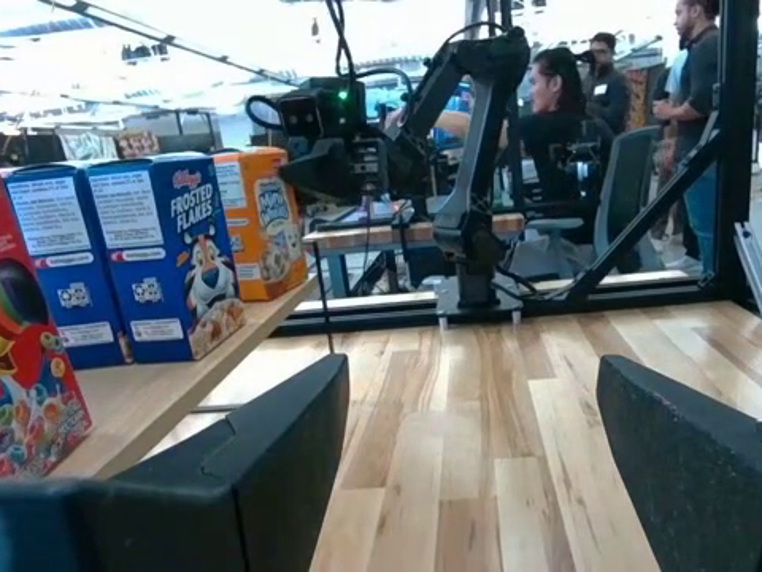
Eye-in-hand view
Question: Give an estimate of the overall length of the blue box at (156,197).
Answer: ~11.9 centimetres

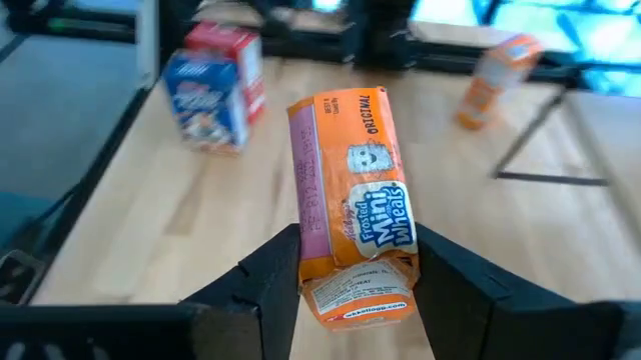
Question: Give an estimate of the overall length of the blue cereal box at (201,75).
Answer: ~12.3 centimetres

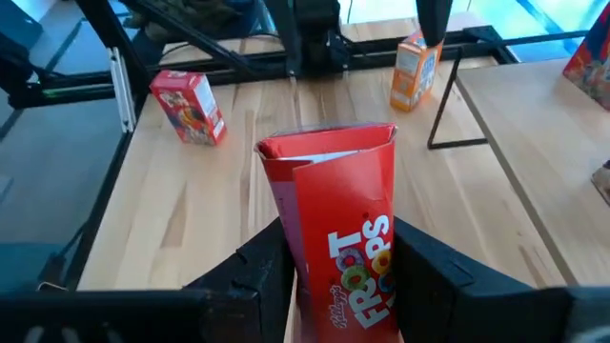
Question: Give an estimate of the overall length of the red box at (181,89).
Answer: ~13.4 centimetres

